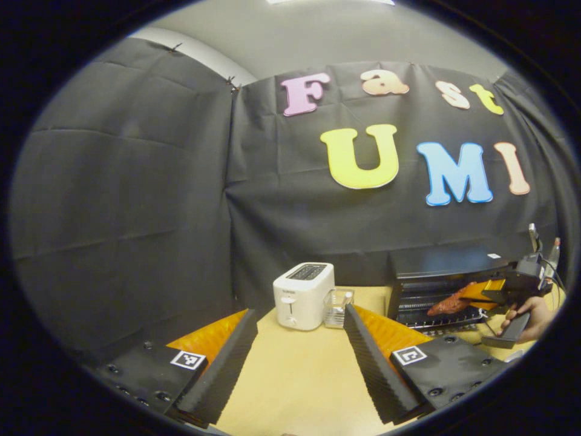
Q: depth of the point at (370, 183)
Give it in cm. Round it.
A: about 77 centimetres
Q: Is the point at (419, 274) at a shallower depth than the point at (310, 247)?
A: yep
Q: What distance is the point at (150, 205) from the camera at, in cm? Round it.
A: about 58 centimetres
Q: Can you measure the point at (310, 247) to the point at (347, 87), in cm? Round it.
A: about 103 centimetres
